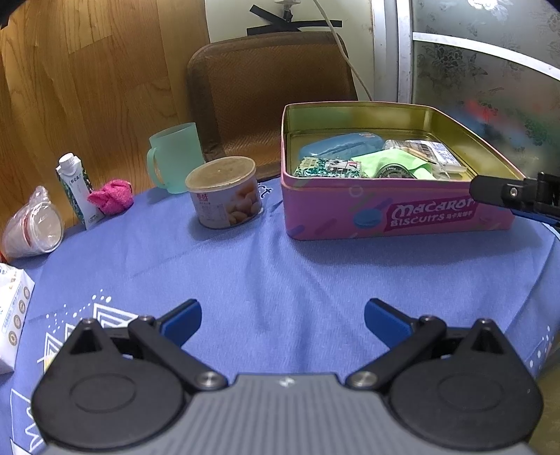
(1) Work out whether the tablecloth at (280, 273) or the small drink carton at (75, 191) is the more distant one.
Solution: It's the small drink carton.
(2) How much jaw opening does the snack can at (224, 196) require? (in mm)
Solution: Somewhere near 77 mm.
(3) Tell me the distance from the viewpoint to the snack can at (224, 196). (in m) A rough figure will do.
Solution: 0.27 m or so.
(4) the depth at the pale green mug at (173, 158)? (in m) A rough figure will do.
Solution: 0.36 m, roughly.
